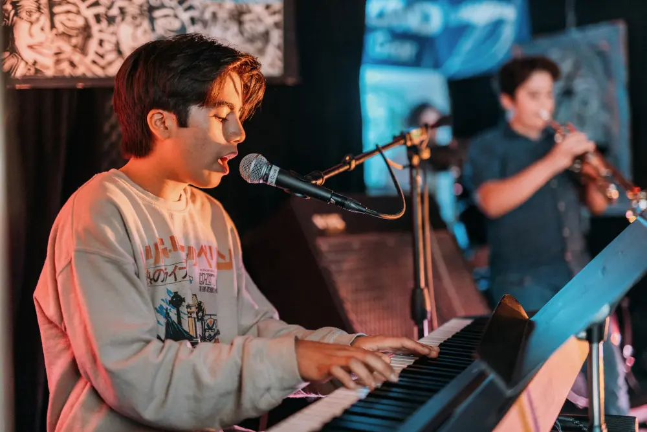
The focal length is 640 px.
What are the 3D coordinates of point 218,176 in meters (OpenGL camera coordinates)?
(-0.27, 0.10, -1.61)

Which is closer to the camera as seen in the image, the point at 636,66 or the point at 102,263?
the point at 102,263

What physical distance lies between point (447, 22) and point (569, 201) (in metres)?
1.79

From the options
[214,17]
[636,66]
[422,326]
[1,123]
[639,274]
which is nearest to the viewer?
[639,274]

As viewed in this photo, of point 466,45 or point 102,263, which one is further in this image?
point 466,45

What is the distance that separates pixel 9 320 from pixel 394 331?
1423mm

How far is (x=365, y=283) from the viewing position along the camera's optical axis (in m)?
2.59

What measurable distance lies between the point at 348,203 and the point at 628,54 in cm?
322

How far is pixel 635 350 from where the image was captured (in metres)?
3.85

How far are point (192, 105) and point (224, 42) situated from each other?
36.2 inches

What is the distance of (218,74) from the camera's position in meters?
1.59

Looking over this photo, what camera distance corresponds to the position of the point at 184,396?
1229 mm

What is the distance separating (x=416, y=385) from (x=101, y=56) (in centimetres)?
166

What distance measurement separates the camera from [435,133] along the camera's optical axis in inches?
165

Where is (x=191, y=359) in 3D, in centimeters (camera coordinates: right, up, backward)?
(-26, -28, -124)

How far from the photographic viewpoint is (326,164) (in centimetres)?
334

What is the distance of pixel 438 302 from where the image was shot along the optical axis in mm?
2787

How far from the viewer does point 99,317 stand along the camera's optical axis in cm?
127

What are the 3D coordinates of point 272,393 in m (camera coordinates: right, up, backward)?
(-0.10, -0.34, -1.22)

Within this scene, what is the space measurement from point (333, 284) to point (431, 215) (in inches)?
34.0

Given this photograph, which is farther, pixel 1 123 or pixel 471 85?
pixel 471 85

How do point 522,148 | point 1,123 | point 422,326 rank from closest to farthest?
1. point 1,123
2. point 422,326
3. point 522,148

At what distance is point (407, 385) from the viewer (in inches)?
46.4
